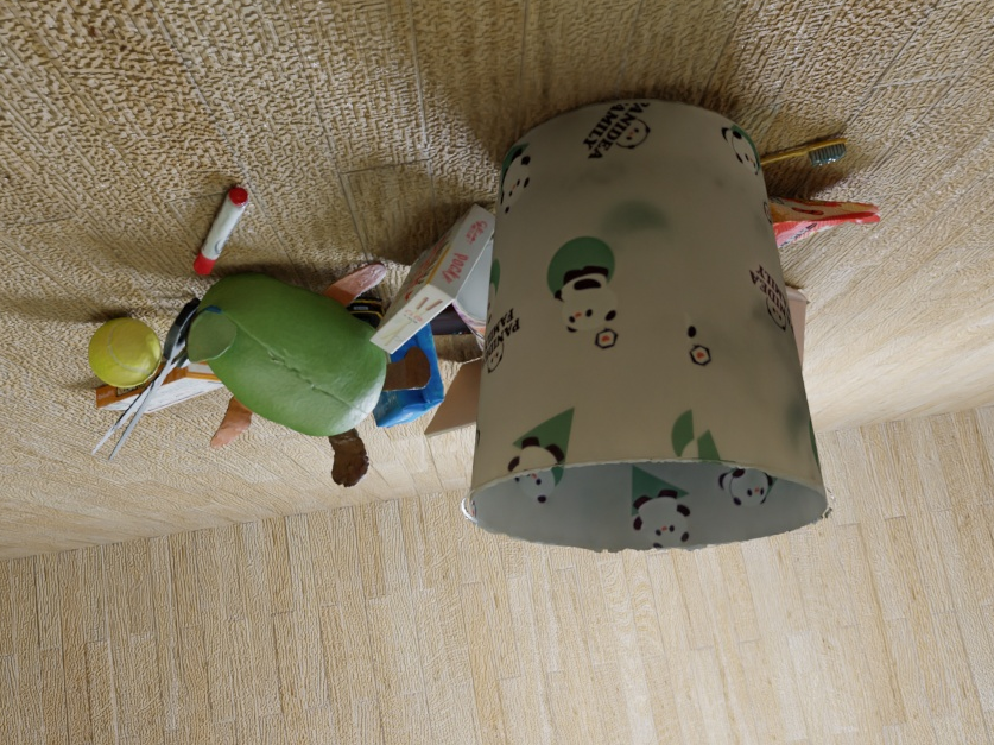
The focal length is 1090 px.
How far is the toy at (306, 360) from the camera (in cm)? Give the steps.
Edges: (188, 357), (426, 357)
Physical size ≈ 21.3 cm
Size in the image = 426 − 188 = 238 px
Depth = focal length × physical size ÷ size in the image = 1090 × 21.3 ÷ 238 = 97.6 cm
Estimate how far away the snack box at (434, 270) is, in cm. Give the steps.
Edges: (471, 206), (393, 353)
Physical size ≈ 13.8 cm
Size in the image = √((471 − 393)² + (353 − 206)²) = 166 px
Depth = focal length × physical size ÷ size in the image = 1090 × 13.8 ÷ 166 = 90.6 cm
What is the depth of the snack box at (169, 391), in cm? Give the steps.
Edges: (96, 407), (215, 376)
Physical size ≈ 14.0 cm
Size in the image = √((215 − 96)² + (407 − 376)²) = 123 px
Depth = focal length × physical size ÷ size in the image = 1090 × 14.0 ÷ 123 = 124.1 cm
